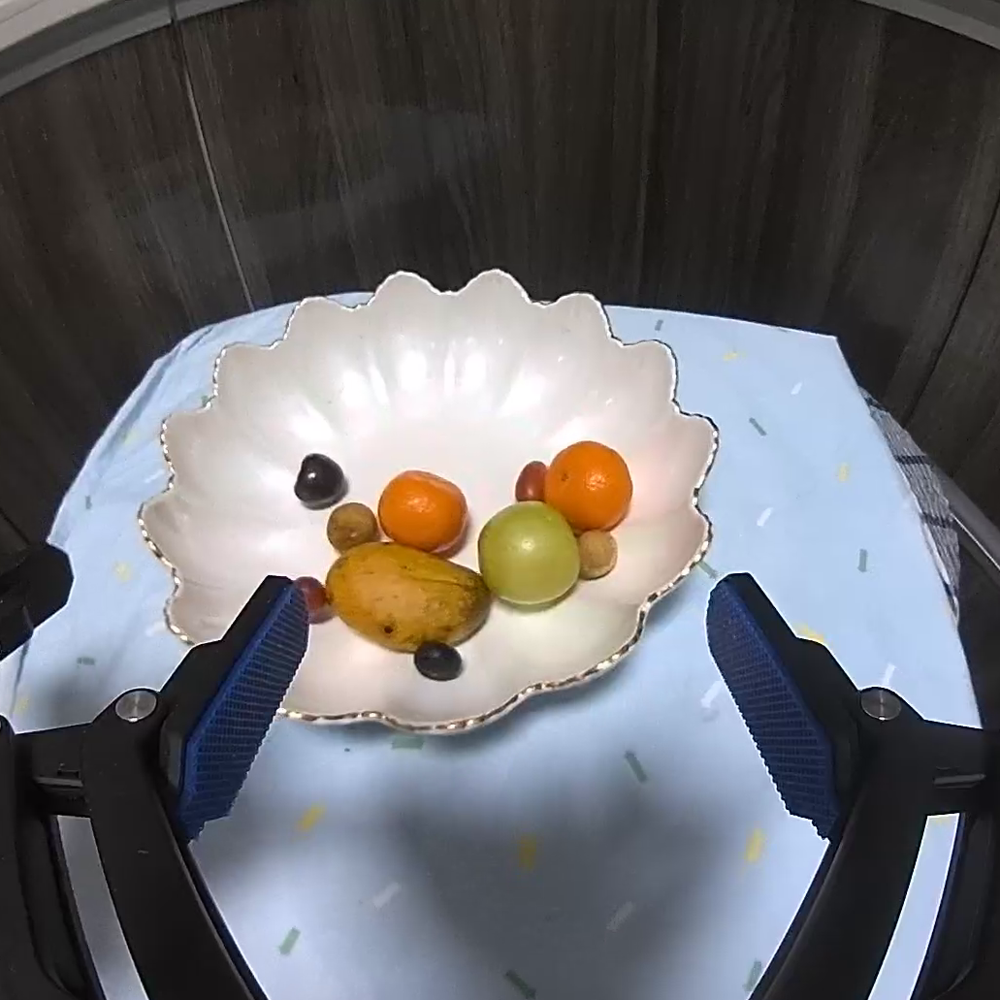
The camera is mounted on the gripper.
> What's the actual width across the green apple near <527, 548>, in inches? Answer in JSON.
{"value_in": 1.7}
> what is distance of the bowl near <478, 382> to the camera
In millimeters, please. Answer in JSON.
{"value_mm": 378}
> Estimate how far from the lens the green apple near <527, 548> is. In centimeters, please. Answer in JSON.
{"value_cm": 25.7}
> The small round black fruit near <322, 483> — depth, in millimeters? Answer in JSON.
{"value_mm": 317}
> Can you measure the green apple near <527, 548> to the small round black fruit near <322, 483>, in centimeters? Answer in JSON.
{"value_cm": 12.7}
